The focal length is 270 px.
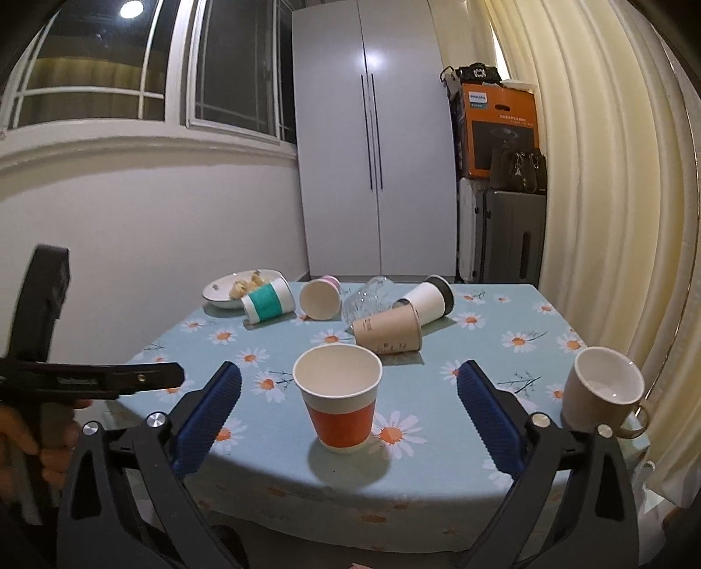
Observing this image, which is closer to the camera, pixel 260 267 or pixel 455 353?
pixel 455 353

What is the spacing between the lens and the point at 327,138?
1530 millimetres

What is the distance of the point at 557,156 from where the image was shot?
0.808m

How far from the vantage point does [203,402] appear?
0.259 ft

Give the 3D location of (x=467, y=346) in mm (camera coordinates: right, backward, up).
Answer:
(181, -370, -84)

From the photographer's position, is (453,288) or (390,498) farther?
(453,288)

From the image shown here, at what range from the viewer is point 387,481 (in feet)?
0.633

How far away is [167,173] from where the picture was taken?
68.7 cm

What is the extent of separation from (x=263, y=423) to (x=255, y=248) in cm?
113.9

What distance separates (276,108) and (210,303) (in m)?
1.396

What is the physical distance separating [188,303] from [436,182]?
1473 millimetres

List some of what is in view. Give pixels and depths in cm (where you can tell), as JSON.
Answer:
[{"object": "black lid", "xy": [442, 290], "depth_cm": 42.7}, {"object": "blue daisy cloth", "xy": [504, 320], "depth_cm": 42.7}, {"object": "beige mug", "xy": [603, 394]}, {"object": "glass", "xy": [366, 298]}, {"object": "teal-banded cup", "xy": [268, 301], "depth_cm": 48.1}, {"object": "brown paper cup", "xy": [388, 333], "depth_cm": 35.0}]

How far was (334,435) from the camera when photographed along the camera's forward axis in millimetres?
210

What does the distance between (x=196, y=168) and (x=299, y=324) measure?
0.780 meters

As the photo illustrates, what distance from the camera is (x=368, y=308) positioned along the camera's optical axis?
417mm

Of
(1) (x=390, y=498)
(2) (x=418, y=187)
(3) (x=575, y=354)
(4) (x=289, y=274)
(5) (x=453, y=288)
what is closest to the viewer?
(1) (x=390, y=498)

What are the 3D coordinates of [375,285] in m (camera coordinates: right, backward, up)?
(0.047, -0.448, 0.009)

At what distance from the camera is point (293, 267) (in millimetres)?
1716
